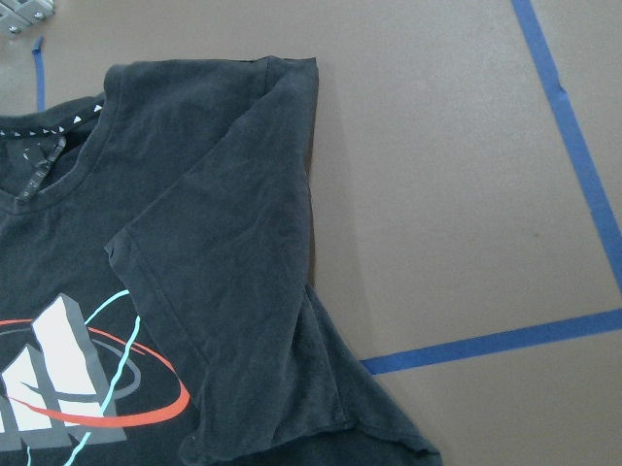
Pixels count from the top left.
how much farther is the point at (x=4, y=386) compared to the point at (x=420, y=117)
7.5 cm.
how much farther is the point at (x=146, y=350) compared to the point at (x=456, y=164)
4.6 cm.
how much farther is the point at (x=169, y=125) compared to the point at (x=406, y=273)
7.4 cm.
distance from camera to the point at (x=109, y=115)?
36.0 cm.
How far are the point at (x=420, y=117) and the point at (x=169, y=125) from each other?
18.7 cm.
